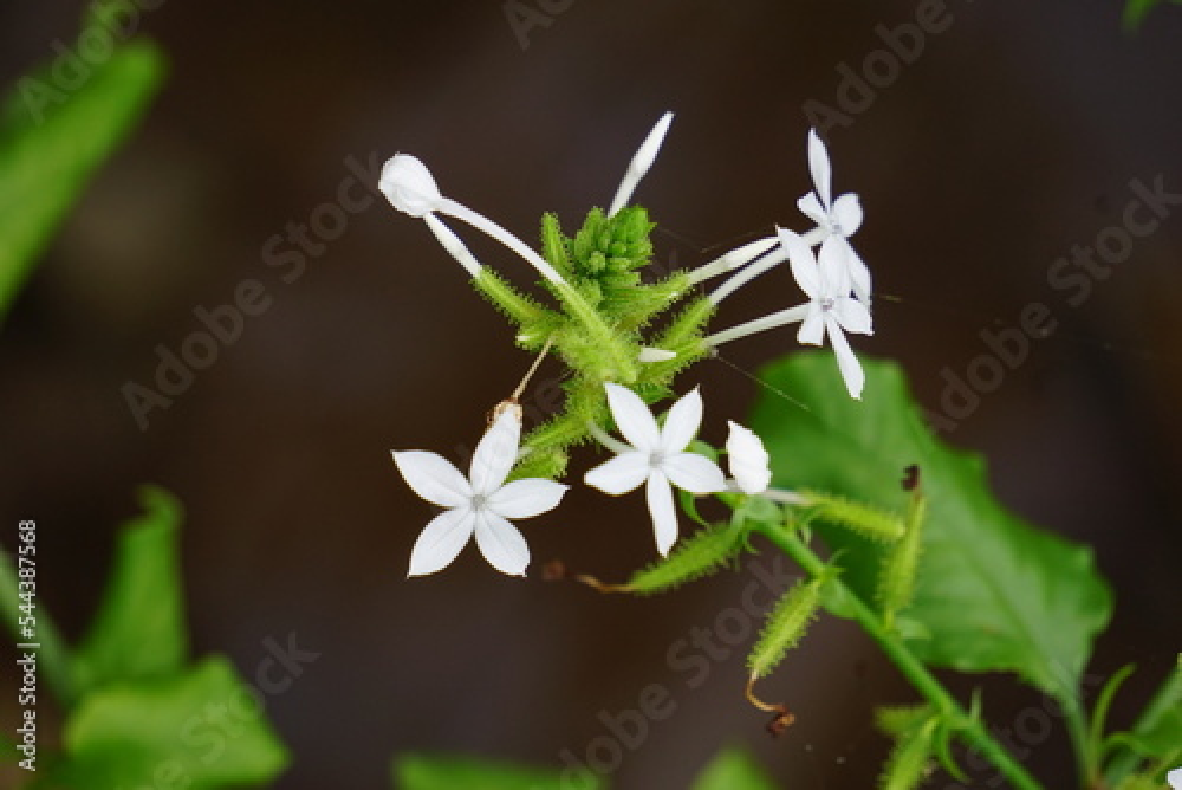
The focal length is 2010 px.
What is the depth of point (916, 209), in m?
0.346
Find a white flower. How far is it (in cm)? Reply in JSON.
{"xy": [835, 214], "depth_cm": 20.0}
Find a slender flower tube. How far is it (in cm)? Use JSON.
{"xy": [429, 202], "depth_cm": 19.1}
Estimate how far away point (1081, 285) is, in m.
0.341
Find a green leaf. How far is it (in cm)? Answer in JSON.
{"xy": [960, 538], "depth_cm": 24.5}
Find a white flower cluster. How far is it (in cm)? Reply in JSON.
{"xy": [630, 412], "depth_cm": 18.3}
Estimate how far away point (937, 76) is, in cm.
34.8
